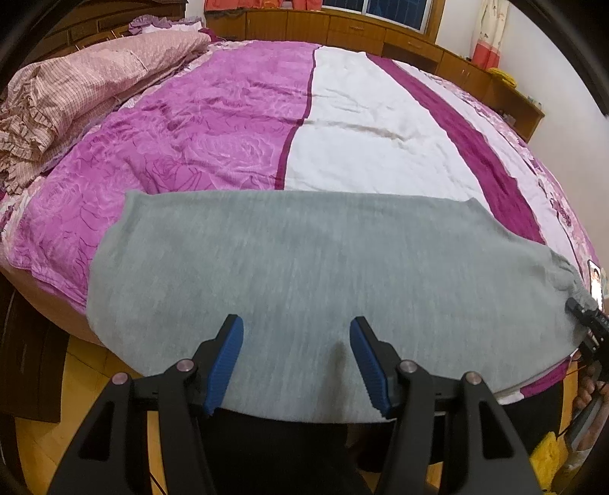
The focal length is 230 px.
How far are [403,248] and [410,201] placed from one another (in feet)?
0.195

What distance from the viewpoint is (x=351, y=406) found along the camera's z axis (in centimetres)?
11.7

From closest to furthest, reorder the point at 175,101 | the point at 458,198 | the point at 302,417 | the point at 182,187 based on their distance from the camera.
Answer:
the point at 302,417, the point at 182,187, the point at 458,198, the point at 175,101

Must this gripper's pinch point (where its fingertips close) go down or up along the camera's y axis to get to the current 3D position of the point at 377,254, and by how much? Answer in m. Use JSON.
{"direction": "up", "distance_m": 0.038}

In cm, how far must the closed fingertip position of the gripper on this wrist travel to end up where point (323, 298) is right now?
2.6

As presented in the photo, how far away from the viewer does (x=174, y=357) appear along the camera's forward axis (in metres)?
0.121

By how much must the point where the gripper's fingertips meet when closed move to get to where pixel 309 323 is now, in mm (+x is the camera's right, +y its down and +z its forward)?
(10, 4, 7)

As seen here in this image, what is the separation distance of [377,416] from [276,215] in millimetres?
158

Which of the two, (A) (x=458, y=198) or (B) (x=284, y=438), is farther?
(A) (x=458, y=198)

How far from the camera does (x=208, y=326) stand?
5.15 inches

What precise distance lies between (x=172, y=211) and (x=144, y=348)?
0.107 meters

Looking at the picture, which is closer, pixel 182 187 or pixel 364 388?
pixel 364 388

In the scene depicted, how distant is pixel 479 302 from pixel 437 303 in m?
0.054

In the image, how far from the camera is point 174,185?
0.192m

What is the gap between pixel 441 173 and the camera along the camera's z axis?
259 mm

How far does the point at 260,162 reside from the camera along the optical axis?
0.728ft

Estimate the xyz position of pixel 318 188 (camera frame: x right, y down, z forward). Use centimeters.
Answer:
(2.2, -6.6, 20.6)

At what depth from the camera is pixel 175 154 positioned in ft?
0.724

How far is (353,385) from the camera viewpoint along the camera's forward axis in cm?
12.2

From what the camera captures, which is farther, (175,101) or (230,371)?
(175,101)

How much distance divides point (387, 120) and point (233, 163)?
0.296 meters

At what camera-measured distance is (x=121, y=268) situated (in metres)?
0.137

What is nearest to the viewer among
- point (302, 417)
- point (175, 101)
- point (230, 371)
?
point (230, 371)

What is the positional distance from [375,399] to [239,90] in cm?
51.1

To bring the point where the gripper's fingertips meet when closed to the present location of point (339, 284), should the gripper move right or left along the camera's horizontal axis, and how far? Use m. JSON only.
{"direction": "right", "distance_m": 0.030}

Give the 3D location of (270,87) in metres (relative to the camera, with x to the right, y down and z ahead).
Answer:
(-0.048, -0.356, 0.385)

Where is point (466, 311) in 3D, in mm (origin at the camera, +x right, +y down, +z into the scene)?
(140, 42, 148)
